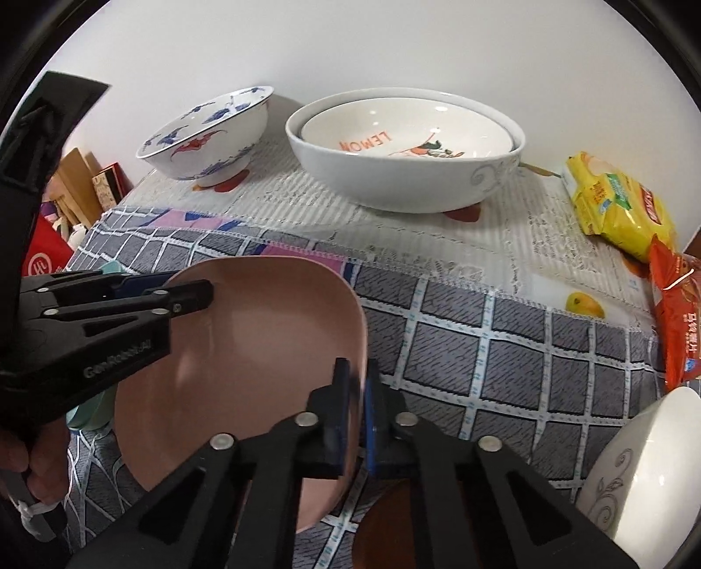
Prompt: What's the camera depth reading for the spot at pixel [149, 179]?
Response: 290 mm.

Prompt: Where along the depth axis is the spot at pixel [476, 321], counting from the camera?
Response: 129 mm.

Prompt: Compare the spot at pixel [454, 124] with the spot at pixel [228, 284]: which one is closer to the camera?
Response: The spot at pixel [228, 284].

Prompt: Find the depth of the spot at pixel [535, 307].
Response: 126 mm.

